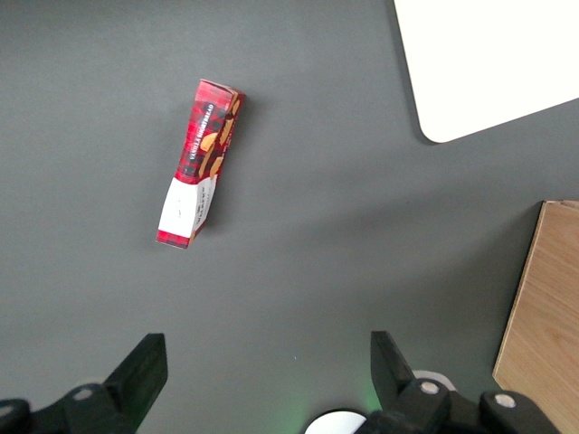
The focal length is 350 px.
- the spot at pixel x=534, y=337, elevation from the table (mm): 75
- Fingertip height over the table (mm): 387
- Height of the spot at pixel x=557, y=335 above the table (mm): 111
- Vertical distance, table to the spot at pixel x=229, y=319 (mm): 0
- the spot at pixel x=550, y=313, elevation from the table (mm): 88
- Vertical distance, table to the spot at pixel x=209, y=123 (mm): 76
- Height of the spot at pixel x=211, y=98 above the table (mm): 78
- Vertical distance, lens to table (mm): 528
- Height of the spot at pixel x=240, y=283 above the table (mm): 0
